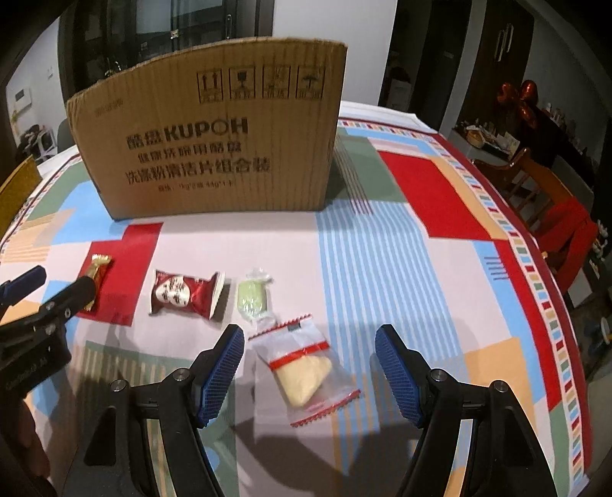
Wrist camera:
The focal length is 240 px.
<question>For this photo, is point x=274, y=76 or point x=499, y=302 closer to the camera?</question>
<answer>Point x=274, y=76.</answer>
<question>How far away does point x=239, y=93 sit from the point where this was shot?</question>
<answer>0.117 metres.</answer>
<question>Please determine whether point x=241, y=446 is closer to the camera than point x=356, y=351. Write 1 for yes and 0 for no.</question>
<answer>1</answer>
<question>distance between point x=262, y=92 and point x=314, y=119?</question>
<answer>0.040 metres.</answer>
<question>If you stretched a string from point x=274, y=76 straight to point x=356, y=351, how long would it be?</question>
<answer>0.180 metres.</answer>
